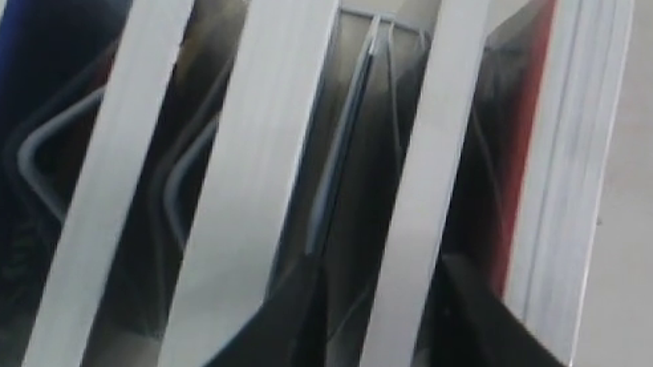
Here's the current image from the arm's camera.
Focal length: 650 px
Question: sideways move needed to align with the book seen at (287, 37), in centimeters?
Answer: left 2.0 cm

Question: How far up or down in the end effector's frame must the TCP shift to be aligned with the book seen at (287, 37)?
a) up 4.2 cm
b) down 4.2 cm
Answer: a) up 4.2 cm

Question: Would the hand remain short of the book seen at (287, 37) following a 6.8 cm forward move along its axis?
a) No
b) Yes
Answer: a) No

